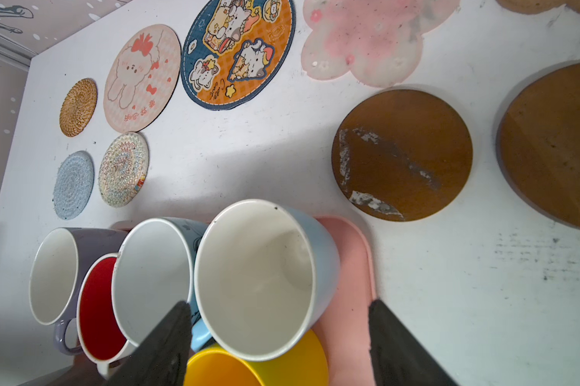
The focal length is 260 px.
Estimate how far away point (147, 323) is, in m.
0.191
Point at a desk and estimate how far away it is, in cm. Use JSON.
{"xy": [509, 298], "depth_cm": 18.1}
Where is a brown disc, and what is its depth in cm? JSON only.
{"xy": [402, 156], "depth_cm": 22.1}
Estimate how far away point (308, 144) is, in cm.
27.2
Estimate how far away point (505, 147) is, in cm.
19.2
